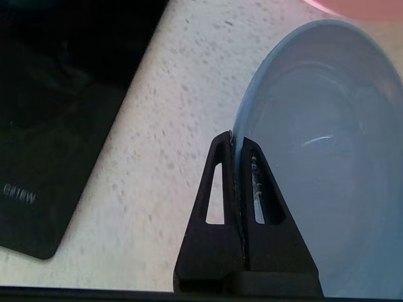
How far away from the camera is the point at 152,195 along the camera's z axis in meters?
0.212

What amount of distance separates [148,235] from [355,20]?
0.793 ft

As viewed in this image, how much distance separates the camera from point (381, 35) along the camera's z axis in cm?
22.7

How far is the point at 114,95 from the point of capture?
7.98 inches

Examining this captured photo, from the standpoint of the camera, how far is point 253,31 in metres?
0.213

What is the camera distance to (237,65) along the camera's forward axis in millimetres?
214

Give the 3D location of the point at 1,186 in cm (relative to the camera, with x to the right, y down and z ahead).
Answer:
(-14.2, 2.5, 19.4)

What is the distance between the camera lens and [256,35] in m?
0.214

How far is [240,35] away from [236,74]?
30mm

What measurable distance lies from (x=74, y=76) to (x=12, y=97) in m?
0.044

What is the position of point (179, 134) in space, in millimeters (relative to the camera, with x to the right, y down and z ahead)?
(-16, -12, 212)

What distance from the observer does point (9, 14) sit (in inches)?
7.43

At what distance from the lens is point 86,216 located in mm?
206

